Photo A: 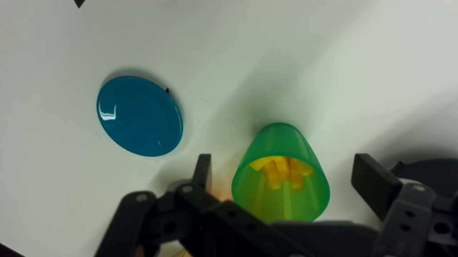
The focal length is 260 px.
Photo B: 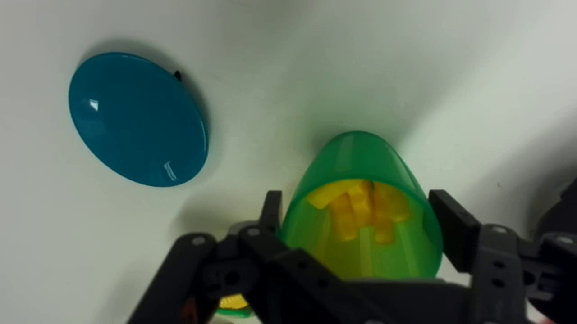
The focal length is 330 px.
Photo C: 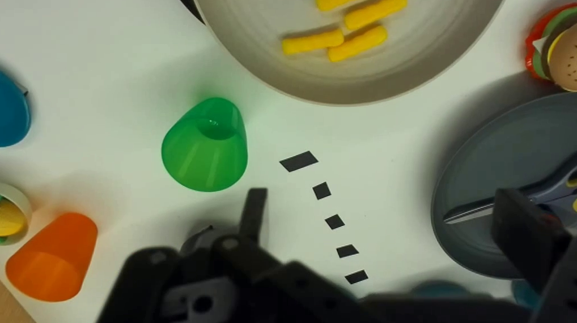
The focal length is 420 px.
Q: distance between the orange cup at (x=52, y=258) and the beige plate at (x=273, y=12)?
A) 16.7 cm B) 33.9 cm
B
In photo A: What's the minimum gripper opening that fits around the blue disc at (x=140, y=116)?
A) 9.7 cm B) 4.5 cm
A
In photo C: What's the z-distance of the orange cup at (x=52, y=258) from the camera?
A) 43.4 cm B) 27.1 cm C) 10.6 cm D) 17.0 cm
A
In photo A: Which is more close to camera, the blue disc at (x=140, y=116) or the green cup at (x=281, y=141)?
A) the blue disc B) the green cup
B
